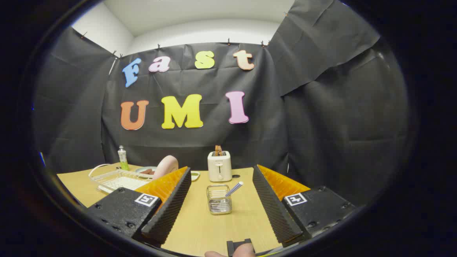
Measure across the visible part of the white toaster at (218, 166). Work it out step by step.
Actual size ≈ 11.8 cm
Edge pixels: (207, 167), (231, 165)
Size in pixels = sqrt((231 - 207)^2 + (167 - 165)^2) = 24 px
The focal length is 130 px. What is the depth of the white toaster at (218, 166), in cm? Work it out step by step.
Depth = focal length * actual size / size in pixels = 130 * 11.8 / 24 = 63.9 cm
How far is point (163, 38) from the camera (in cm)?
111.5
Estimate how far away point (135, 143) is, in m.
0.881
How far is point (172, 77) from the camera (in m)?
1.030
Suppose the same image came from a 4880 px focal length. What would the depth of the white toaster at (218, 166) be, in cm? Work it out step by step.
Depth = focal length * actual size / size in pixels = 4880 * 11.8 / 24 = 2399.3 cm
